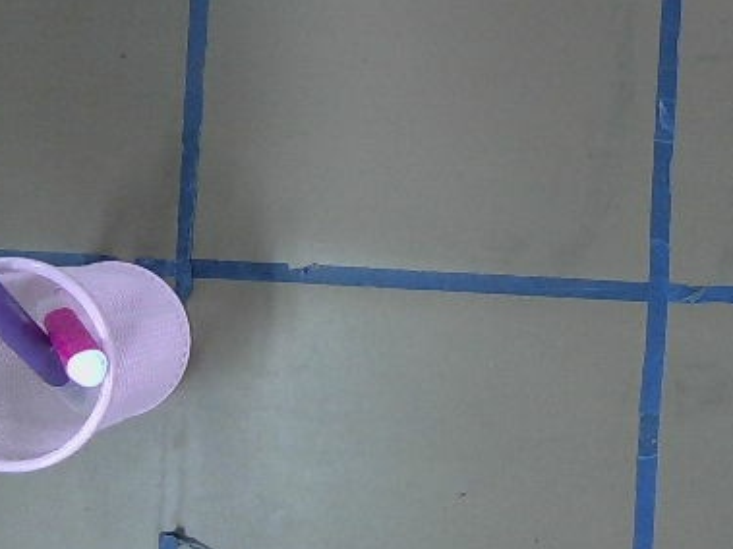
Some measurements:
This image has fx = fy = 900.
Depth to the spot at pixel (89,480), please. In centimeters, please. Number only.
50.1
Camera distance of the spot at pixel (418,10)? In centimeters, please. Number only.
46.3
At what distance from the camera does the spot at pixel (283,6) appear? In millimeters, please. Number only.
475
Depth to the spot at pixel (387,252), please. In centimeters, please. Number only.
47.0
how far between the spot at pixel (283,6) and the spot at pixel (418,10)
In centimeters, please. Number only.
7.1
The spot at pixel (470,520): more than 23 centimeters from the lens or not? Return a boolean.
true
